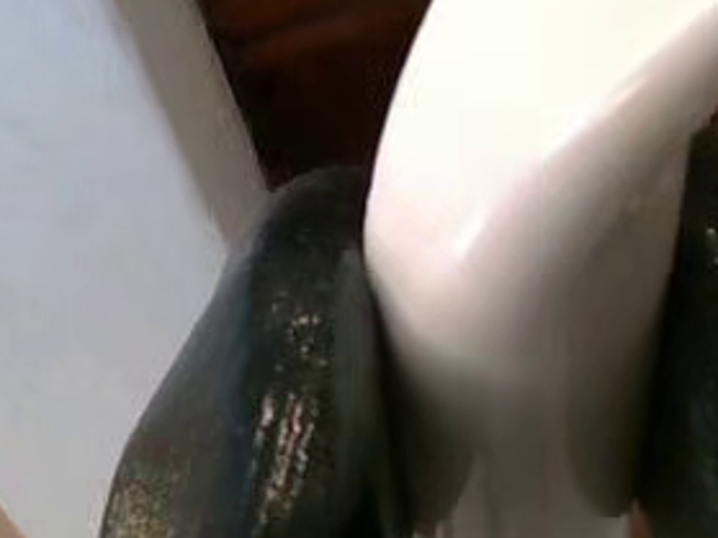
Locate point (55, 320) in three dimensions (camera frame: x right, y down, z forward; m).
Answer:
(-0.111, 0.019, 0.385)

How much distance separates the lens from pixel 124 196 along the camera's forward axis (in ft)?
1.18

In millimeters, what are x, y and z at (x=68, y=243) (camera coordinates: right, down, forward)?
(-102, -9, 367)

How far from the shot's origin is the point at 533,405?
66mm

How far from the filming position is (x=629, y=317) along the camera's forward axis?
0.06m

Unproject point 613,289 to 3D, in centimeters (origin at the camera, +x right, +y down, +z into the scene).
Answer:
(1.5, 0.1, 6.2)

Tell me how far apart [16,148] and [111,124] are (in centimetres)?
3.2

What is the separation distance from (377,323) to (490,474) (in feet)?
0.04

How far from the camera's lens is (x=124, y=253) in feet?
1.22

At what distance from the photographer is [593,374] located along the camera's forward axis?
6.6 cm

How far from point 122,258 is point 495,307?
326 millimetres

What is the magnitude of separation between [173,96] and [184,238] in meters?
0.05

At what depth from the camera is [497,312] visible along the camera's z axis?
6.2cm

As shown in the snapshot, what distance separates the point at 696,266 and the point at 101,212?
316 millimetres

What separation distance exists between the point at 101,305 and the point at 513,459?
0.33m

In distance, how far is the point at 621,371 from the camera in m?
0.07

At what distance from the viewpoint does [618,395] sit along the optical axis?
68 mm

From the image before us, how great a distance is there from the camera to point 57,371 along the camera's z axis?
0.40m
